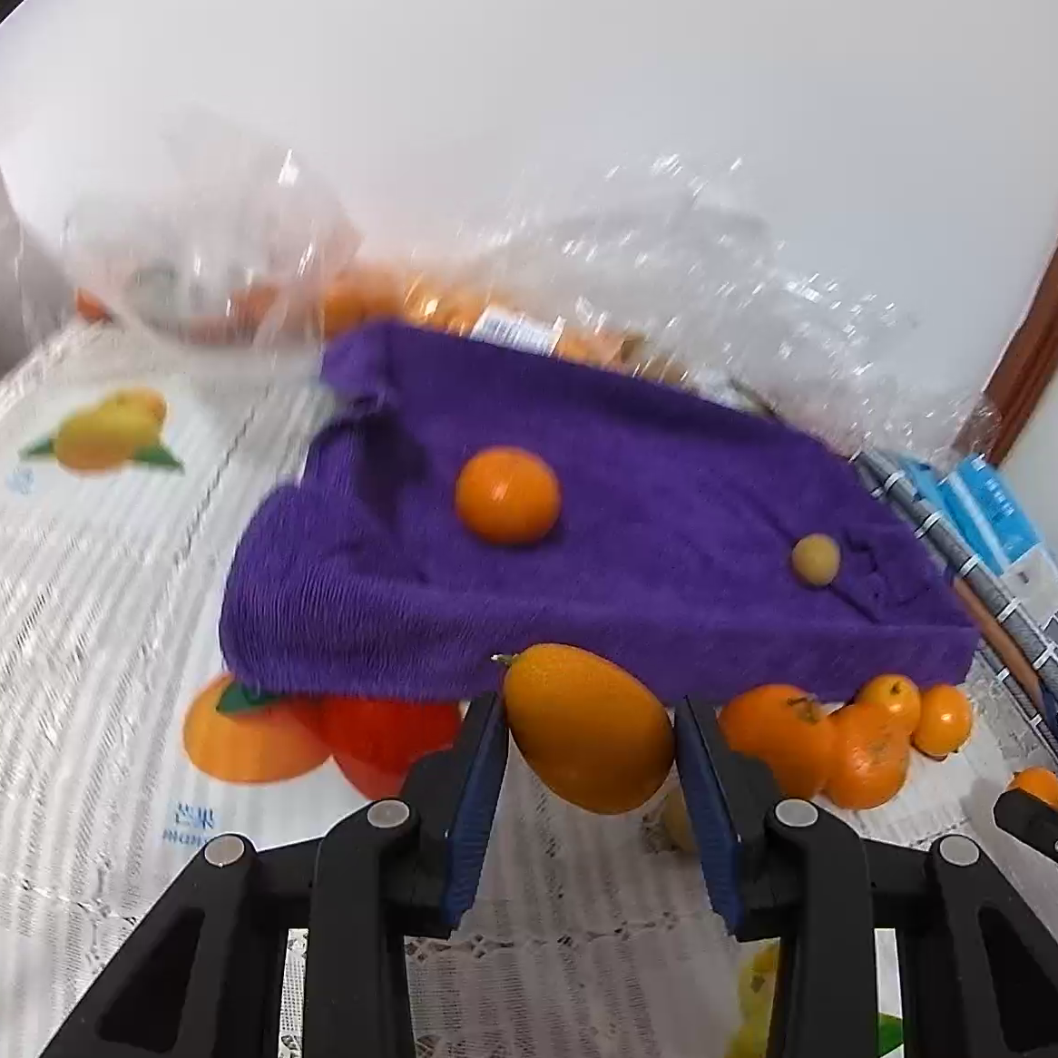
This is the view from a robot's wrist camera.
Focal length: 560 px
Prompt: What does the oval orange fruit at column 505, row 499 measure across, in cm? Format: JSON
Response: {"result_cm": 4}

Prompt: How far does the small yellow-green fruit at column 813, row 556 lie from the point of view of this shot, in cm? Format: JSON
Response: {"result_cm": 28}

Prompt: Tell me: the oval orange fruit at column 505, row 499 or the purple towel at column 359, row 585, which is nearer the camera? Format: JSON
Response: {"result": "purple towel"}

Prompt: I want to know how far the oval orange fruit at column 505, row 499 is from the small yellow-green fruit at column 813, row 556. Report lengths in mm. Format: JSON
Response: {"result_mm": 168}

